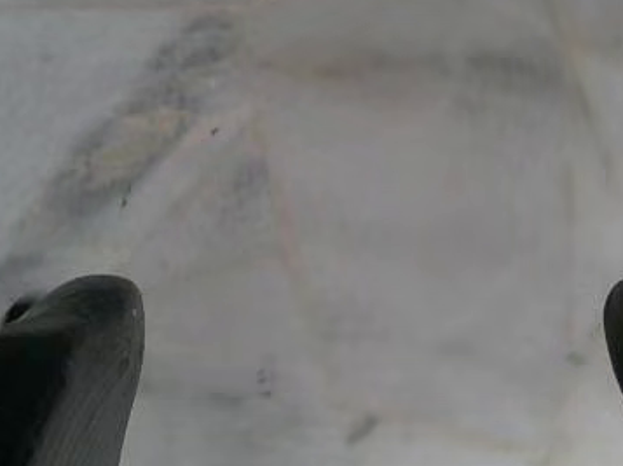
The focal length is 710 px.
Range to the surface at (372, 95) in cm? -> 71.8 cm
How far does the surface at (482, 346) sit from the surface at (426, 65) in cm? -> 28.6 cm
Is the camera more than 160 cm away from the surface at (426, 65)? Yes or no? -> No
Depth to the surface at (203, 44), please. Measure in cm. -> 71.3 cm
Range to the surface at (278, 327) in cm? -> 66.5 cm
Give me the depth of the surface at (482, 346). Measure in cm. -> 67.0 cm
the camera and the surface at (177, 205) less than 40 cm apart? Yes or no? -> No
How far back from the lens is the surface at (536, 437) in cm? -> 66.1 cm
